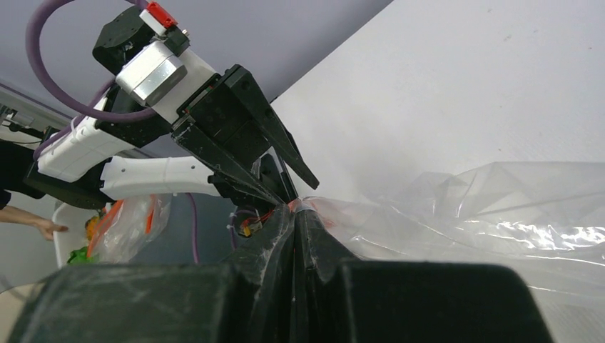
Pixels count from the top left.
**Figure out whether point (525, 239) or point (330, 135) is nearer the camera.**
Point (525, 239)

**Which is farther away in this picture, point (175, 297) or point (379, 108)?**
Point (379, 108)

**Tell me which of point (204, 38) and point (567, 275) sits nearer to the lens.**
Point (567, 275)

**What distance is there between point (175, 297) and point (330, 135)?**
Approx. 23.1 inches

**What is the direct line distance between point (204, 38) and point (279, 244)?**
Approx. 26.1 inches

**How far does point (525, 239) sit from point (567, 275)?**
Approx. 2.0 inches

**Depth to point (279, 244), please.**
Approx. 3.6 inches

